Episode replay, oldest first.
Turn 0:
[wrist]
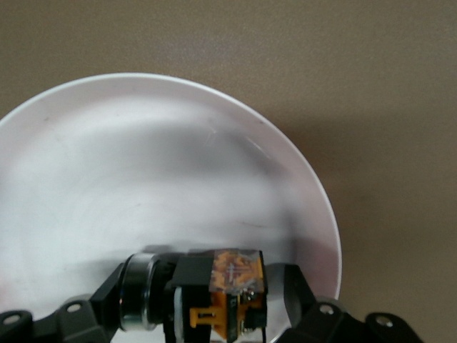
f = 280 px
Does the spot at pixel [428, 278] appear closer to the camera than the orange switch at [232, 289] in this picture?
no
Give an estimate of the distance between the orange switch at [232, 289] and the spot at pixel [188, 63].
roughly 10.3 cm
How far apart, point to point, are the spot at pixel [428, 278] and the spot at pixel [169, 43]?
roughly 18.3 cm
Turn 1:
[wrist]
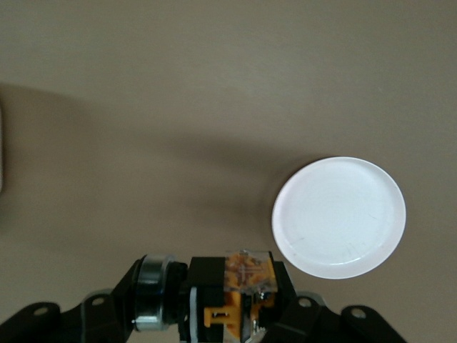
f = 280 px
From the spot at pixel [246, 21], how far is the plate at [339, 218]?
roughly 30.5 cm
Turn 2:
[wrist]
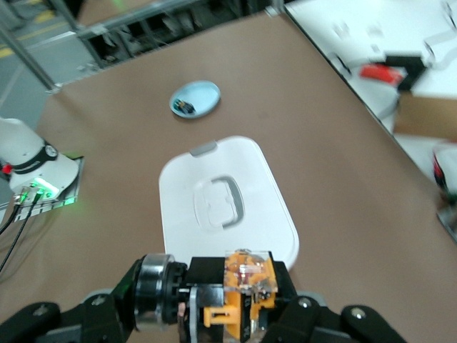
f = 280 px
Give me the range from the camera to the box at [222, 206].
roughly 54.4 cm
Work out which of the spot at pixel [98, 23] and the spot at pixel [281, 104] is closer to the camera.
the spot at pixel [281, 104]
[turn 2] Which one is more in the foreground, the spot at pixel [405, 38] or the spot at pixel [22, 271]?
the spot at pixel [22, 271]
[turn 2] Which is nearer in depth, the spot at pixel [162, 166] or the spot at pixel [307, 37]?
the spot at pixel [162, 166]
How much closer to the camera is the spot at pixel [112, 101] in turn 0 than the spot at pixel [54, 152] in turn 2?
73.1 cm
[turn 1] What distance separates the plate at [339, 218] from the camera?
roughly 40.5 cm
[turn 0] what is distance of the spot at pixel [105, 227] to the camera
roughly 14.4 cm
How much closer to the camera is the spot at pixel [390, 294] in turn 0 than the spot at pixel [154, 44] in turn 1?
22.7 cm
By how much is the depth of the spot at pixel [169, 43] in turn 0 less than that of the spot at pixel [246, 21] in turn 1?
23.6 cm
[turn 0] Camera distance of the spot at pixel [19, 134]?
roughly 12.6 cm
